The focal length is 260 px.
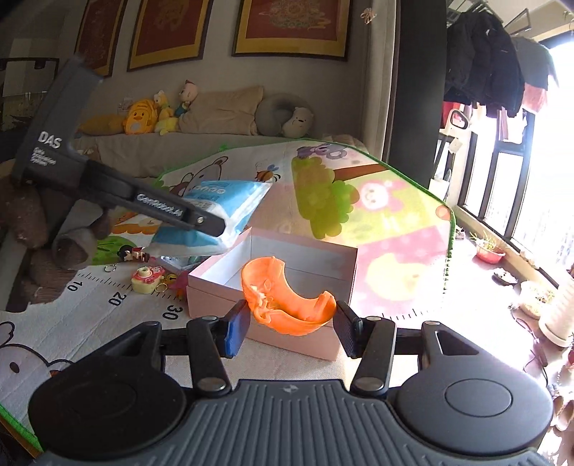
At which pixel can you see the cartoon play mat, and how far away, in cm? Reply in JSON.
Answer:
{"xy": [395, 222], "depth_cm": 53.4}

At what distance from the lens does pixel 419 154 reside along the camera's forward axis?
105.8 cm

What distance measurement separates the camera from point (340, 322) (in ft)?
0.38

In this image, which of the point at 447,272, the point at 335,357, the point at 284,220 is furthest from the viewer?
the point at 284,220

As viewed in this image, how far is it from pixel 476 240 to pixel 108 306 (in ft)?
9.47

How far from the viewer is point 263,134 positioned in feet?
4.38

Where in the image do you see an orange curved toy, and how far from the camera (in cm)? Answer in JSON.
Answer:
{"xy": [287, 305], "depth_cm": 13.0}

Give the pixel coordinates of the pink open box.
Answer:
(287, 262)

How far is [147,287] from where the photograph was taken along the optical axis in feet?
1.18

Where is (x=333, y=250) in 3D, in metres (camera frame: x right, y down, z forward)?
(0.072, 0.016, 0.445)

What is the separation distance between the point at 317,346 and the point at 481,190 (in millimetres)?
3492

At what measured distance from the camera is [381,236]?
0.53 metres

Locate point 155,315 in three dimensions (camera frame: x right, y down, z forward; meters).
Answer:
(-0.185, 0.102, 0.324)

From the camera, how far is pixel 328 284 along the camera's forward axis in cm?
44.1

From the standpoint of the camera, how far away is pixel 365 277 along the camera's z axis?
1.480 feet

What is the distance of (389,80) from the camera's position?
31.16 inches

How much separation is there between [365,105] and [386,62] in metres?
0.20

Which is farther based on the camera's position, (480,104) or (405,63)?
(480,104)

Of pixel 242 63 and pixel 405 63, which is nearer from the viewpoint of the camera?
pixel 405 63

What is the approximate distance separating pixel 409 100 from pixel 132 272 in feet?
3.76
